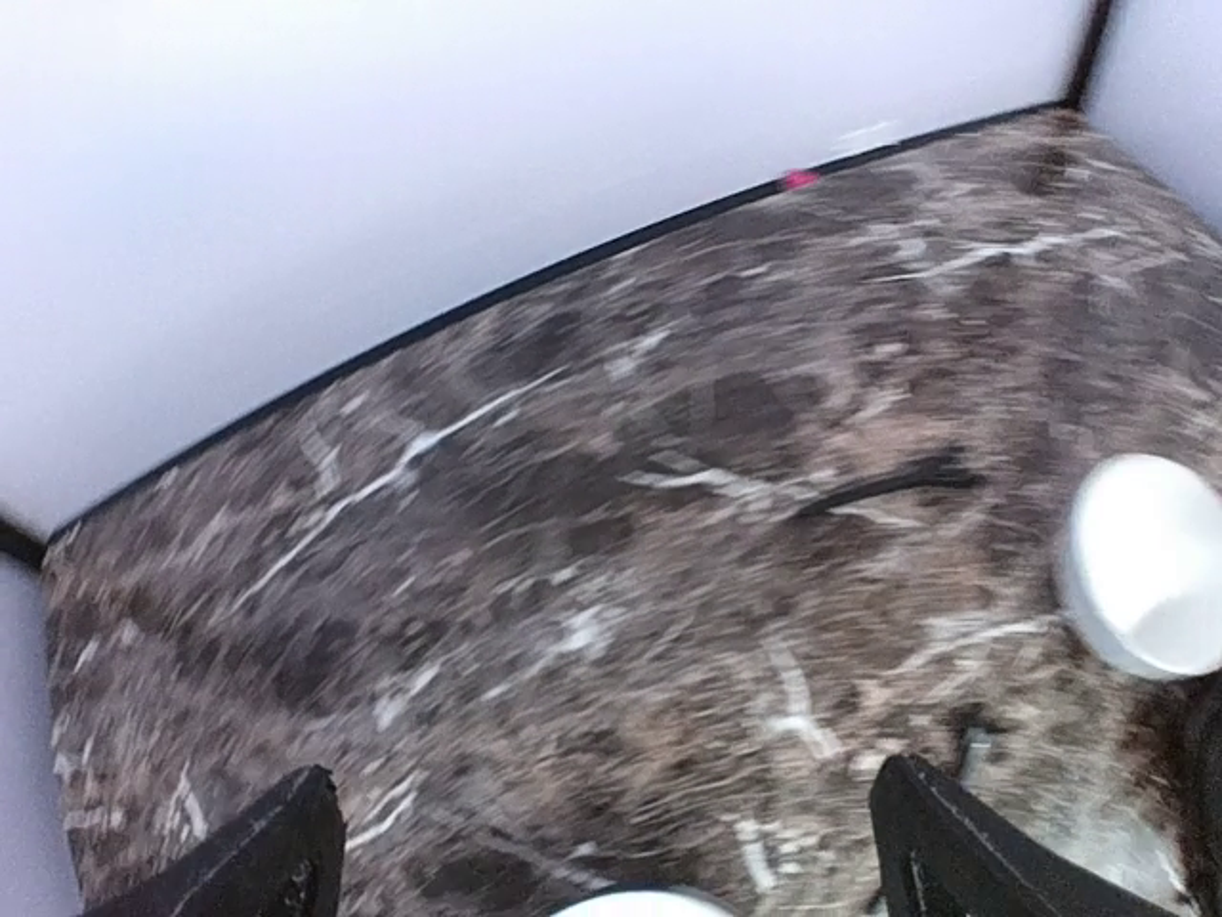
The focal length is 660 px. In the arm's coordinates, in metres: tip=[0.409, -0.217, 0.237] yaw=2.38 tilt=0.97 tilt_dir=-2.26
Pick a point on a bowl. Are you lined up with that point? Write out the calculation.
Bowl: at (1138, 564)
Where the gripper would land if lowered vertically: (658, 816)
Gap right in the picture ≈ 0.283 m
Gap up in the picture ≈ 0.092 m
Picture right, in the arm's axes = (cos(yaw), sin(yaw)) = (cos(2.38), sin(2.38)) = (-0.724, 0.690)
Picture up, in the arm's axes = (-sin(yaw), cos(yaw)) = (-0.690, -0.724)
Move = gap right × picture right + gap up × picture up = 0.283 × (-0.724, 0.690) + 0.092 × (-0.690, -0.724) = (-0.268, 0.129) m
Goal = tip + move = (0.409, -0.217) + (-0.268, 0.129) = (0.141, -0.088) m
Length of the move = √((-0.268)² + 0.129²) = 0.297 m
Lined up (within 0.02 m)? 0.297 ≥ 0.02, so no
